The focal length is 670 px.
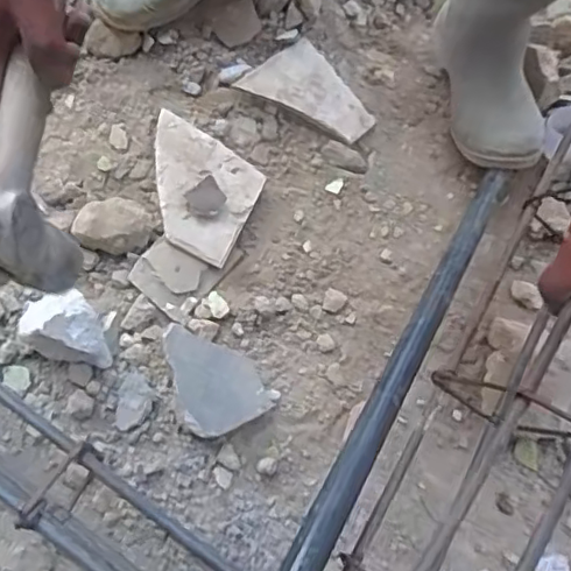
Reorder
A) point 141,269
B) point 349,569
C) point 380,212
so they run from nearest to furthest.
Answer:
point 349,569, point 141,269, point 380,212

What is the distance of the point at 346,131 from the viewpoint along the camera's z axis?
0.84 m

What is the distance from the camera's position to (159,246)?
0.76 meters

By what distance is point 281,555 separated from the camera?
27.02 inches

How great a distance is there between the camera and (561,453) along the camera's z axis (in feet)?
2.53

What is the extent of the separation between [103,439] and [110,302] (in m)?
0.15

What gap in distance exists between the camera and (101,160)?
78.2cm

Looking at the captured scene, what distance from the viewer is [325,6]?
0.85 metres

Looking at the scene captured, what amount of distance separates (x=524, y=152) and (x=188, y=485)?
0.54 m

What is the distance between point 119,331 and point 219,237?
0.515 feet

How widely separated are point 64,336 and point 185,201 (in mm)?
218

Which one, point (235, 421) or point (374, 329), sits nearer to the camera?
point (235, 421)

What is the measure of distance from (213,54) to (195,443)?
471mm

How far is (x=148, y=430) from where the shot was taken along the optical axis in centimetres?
70.2

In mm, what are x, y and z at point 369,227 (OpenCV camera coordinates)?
(100, -72, 827)

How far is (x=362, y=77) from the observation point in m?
0.88

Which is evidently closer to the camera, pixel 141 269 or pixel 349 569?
pixel 349 569

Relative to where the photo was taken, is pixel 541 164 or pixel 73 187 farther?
pixel 541 164

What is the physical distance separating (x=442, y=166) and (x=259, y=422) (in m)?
0.41

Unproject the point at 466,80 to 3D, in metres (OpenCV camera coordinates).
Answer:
(0.209, -0.241, 0.796)

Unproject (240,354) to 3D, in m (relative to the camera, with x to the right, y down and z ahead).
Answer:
(-0.053, 0.076, 0.750)

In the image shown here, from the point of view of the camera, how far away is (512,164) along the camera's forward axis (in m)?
0.82

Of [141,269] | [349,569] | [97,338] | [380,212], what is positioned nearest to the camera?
[349,569]
